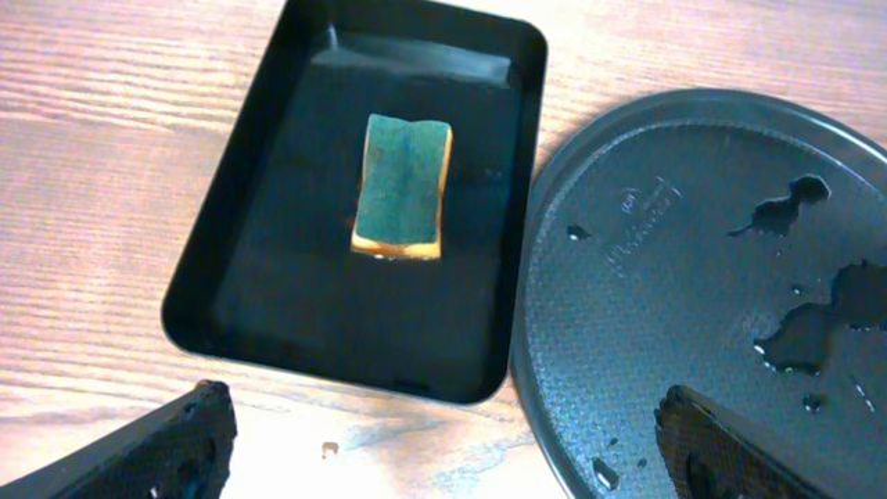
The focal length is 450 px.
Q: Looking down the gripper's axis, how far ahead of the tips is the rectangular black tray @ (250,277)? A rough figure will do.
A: 7 in.
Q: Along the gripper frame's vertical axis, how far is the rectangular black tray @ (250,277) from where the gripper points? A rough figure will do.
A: Move 3 in down.
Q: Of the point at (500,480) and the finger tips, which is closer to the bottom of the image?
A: The point at (500,480) is closer to the bottom edge than the finger tips.
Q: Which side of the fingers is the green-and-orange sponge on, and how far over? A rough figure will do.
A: About 1 in left.
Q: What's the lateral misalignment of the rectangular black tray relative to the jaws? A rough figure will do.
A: Probably 5 in left.
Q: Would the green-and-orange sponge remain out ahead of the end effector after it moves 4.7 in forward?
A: yes
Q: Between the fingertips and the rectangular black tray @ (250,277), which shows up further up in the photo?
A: In the photo, the rectangular black tray @ (250,277) appears further up.
